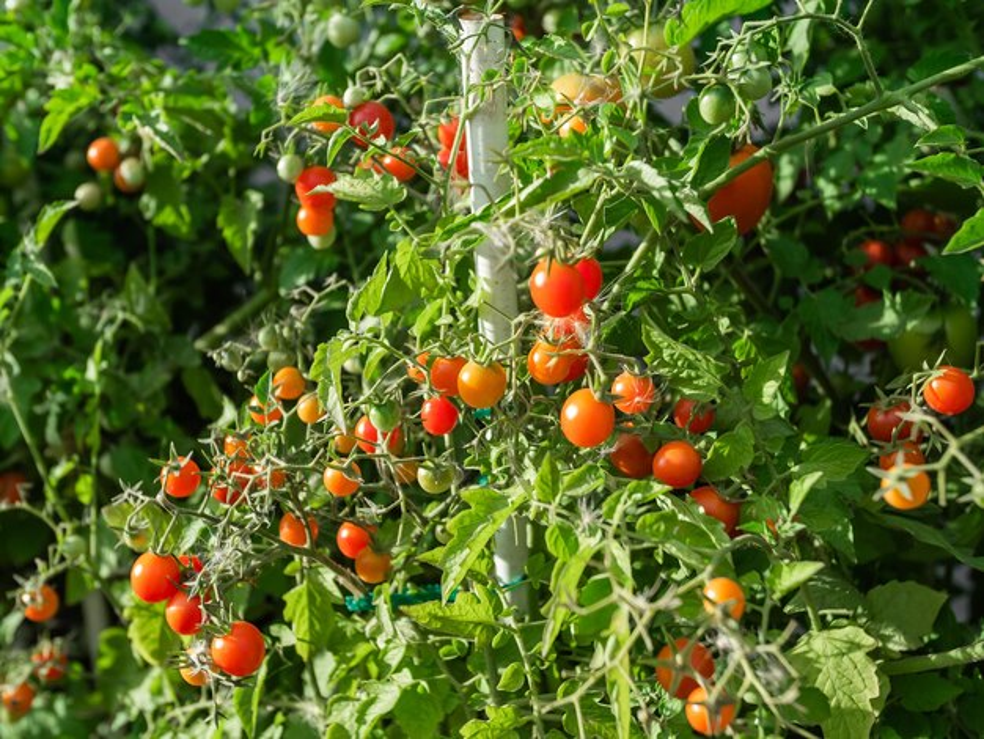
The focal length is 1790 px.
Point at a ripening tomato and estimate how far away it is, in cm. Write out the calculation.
Location: (744, 194)
Edges: (738, 230), (758, 150)
Apparent span = sqrt((758 - 738)^2 + (230 - 150)^2) = 82 px
True span ≈ 4.6 cm
Depth = focal length * true span / apparent span = 1790 * 4.6 / 82 = 100.4 cm
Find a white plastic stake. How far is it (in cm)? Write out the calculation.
Location: (488, 250)
Edges: (478, 14), (521, 613)
Apparent span = sqrt((521 - 478)^2 + (613 - 14)^2) = 601 px
True span ≈ 31.2 cm
Depth = focal length * true span / apparent span = 1790 * 31.2 / 601 = 92.9 cm
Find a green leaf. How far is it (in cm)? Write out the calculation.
Location: (310, 613)
Edges: (307, 661), (310, 569)
Apparent span = sqrt((310 - 307)^2 + (661 - 569)^2) = 92 px
True span ≈ 5.1 cm
Depth = focal length * true span / apparent span = 1790 * 5.1 / 92 = 99.2 cm
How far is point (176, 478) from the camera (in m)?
0.944
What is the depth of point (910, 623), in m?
0.949
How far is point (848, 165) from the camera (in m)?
1.150
